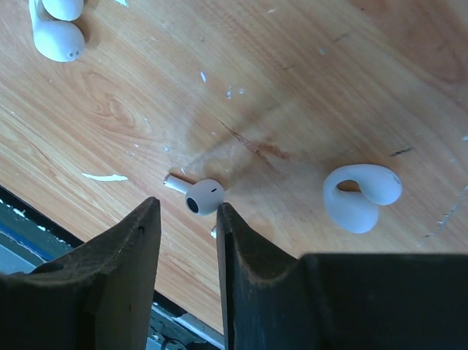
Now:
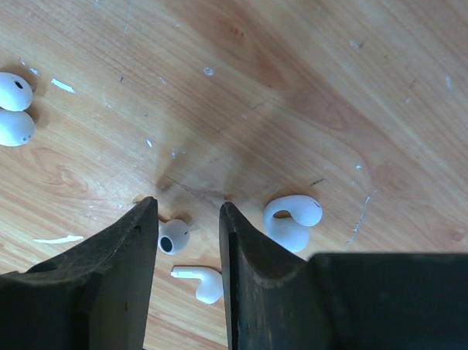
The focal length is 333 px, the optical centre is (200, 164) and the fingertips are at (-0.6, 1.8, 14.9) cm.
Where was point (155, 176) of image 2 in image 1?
[205, 118]
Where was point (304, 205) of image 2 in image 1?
[379, 179]
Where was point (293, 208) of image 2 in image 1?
[364, 180]
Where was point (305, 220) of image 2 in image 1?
[377, 197]
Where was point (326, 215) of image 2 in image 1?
[405, 197]
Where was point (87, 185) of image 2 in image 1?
[134, 120]
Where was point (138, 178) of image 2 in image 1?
[187, 119]
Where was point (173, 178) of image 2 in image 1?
[225, 123]
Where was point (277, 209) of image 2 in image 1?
[343, 179]
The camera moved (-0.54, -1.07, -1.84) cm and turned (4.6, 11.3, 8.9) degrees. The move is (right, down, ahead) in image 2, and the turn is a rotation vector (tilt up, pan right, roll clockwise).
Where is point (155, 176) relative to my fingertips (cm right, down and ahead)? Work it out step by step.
Match in image 1: (205, 118)
Lens distortion: small
With the camera's turn undone = (205, 118) rotated by (-4.6, -11.3, -8.9) degrees = (134, 149)
Disparity in y = 149 - 176 = -27 px
Pixels from centre = 149 - 164 = -15 px
Depth = (focal length * move down - pixels from centre * move ahead) / disparity = (333 * (-1.07) - (-15) * (-1.84)) / (-27) = (-356.31 - 27.6) / (-27) = -383.91 / (-27) = 14.2 cm
Right of the camera = (x - centre x) * depth / focal length = (155 - 200) * 14.2 / 333 = -1.9 cm
Down from the camera = (y - centre y) * depth / focal length = (176 - 164) * 14.2 / 333 = 0.5 cm
Offset = (right, down, depth) - fingertips = (-1.9, 0.5, 14.2) - (-0.6, 1.8, 14.9) = (-1.3, -1.3, -0.7) cm
Between the fingers? maybe
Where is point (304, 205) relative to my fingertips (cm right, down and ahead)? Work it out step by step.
Match in image 1: (379, 179)
Lens distortion: small
With the camera's turn undone = (379, 179) rotated by (-4.6, -11.3, -8.9) degrees = (304, 183)
Disparity in y = 183 - 205 = -22 px
Pixels from centre = 183 - 164 = 19 px
Depth = (focal length * move down - pixels from centre * move ahead) / disparity = (333 * (-1.07) - 19 * (-1.84)) / (-22) = (-356.31 - (-34.96)) / (-22) = -321.35 / (-22) = 14.6 cm
Right of the camera = (x - centre x) * depth / focal length = (304 - 200) * 14.6 / 333 = 4.6 cm
Down from the camera = (y - centre y) * depth / focal length = (205 - 164) * 14.6 / 333 = 1.8 cm
Offset = (right, down, depth) - fingertips = (4.6, 1.8, 14.6) - (-0.6, 1.8, 14.9) = (5.2, 0.0, -0.3) cm
Between the fingers? no
